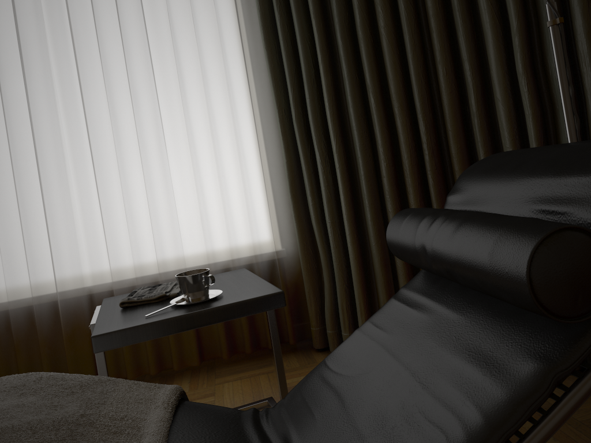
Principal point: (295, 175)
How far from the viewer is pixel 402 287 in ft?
3.91

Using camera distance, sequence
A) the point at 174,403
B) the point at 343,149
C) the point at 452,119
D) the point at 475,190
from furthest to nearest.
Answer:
1. the point at 343,149
2. the point at 452,119
3. the point at 475,190
4. the point at 174,403

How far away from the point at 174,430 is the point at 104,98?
1.74m

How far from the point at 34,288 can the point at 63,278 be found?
0.40 feet

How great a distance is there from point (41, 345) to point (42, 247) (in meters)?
0.42

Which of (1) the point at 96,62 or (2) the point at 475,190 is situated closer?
(2) the point at 475,190

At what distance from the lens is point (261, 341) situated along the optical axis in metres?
2.43

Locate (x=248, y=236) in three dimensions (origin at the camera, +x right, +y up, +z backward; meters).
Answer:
(-0.22, -0.29, -2.43)

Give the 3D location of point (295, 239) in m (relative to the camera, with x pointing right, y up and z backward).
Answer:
(0.00, -0.31, -2.45)

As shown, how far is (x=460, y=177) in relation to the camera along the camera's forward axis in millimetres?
1208

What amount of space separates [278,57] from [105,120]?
85 centimetres

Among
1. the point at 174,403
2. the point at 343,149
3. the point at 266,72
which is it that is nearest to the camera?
the point at 174,403

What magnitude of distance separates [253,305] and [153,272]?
3.75 feet

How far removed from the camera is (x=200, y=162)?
7.84 ft

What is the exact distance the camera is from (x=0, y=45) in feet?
7.42

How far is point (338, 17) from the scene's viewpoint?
6.86 ft

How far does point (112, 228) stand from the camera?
2.31 meters

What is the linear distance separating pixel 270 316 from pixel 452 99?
40.8 inches

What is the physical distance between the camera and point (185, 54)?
2404mm

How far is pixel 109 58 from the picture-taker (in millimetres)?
2341

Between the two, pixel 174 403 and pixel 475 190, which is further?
pixel 475 190

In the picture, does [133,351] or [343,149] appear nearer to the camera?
[343,149]

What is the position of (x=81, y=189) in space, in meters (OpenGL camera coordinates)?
(-0.97, -0.06, -2.30)
